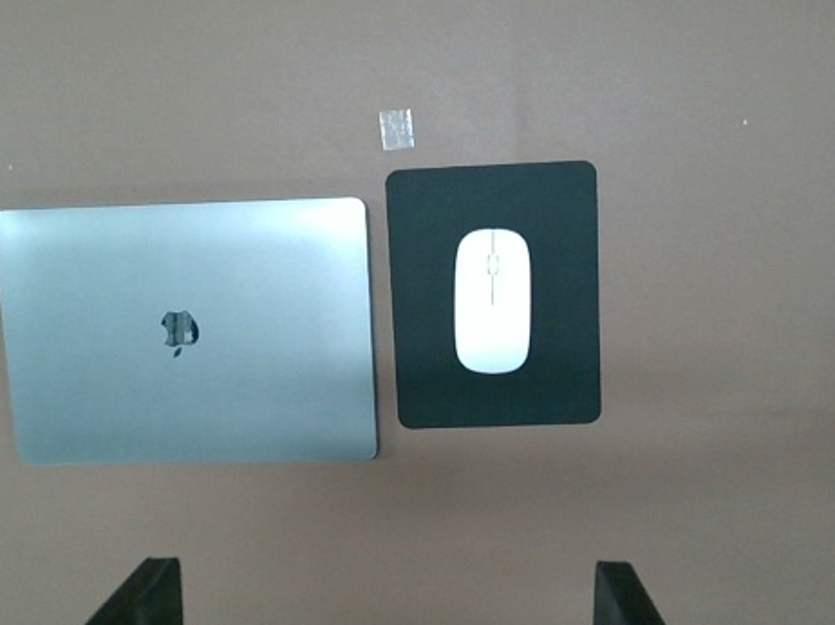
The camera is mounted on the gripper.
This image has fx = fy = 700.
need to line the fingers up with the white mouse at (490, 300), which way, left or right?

From what I can see, right.

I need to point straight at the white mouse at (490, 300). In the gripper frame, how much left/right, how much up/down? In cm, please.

The alignment correction needed for the white mouse at (490, 300) in the gripper's own frame is 5.4 cm to the right and 3.8 cm up.

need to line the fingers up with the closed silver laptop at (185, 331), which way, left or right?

From what I can see, left.

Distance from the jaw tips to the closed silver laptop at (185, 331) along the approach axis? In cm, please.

The closed silver laptop at (185, 331) is 40.0 cm ahead.

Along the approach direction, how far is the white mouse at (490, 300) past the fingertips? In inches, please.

I'd say 15.5 in.

